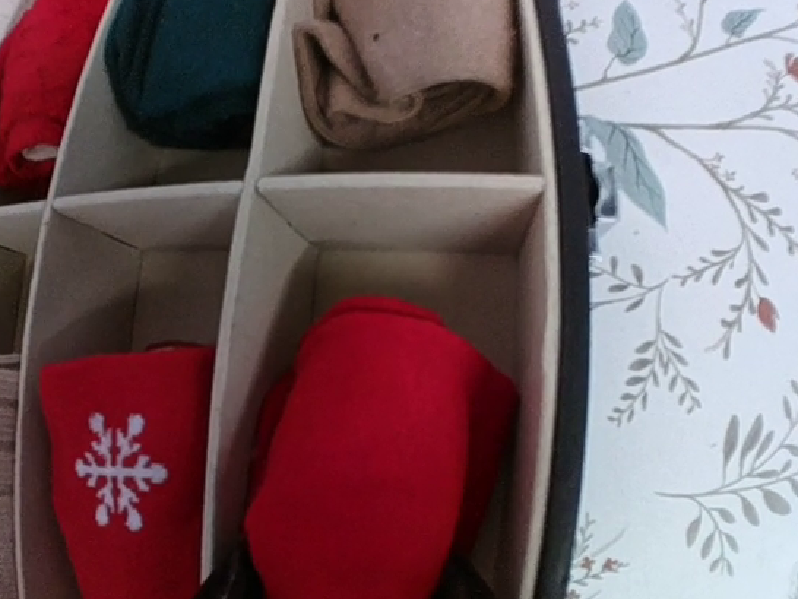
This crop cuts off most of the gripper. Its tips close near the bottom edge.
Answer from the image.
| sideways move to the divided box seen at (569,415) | right 0.038 m |
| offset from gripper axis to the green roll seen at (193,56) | left 0.039 m, then up 0.100 m |
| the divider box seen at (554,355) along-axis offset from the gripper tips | 0.006 m |
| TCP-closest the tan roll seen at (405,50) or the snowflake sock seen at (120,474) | the snowflake sock |
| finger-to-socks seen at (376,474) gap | 0.029 m |
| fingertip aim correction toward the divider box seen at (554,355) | right 0.035 m, then up 0.048 m |
